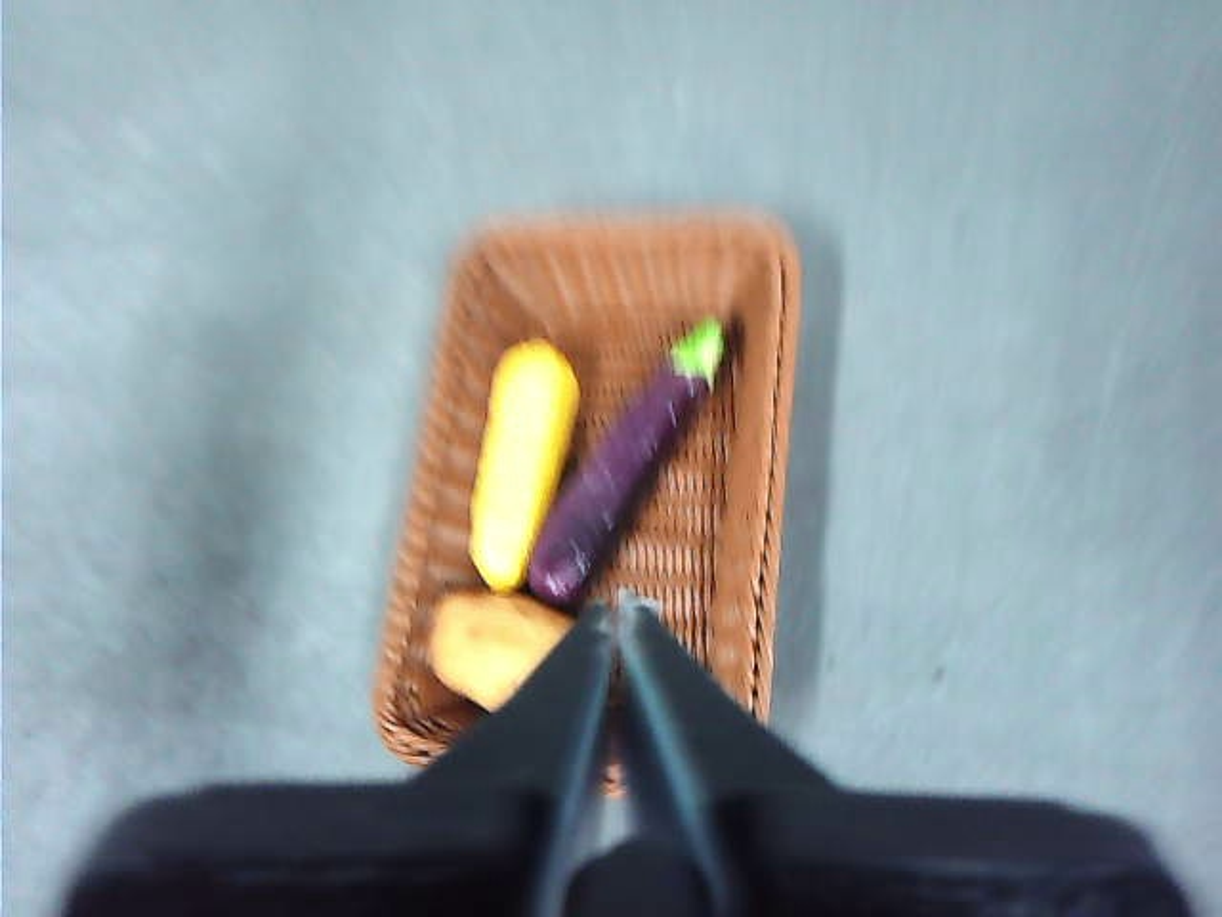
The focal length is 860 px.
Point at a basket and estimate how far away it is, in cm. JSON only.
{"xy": [779, 421], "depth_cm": 42.3}
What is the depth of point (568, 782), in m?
0.080
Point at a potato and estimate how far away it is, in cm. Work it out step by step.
Location: (487, 648)
Edge pixels: (463, 696), (514, 595)
Apparent size = √((514 - 463)² + (696 - 595)²) = 113 px
True size ≈ 5.4 cm
Depth = focal length × true size / apparent size = 860 × 5.4 / 113 = 41.1 cm
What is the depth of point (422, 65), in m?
0.619
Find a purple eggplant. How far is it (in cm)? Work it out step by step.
Location: (621, 469)
Edge pixels: (597, 439), (654, 474)
Apparent size = √((654 - 597)² + (474 - 439)²) = 67 px
True size ≈ 3.5 cm
Depth = focal length × true size / apparent size = 860 × 3.5 / 67 = 44.9 cm
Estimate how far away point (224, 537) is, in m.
0.543
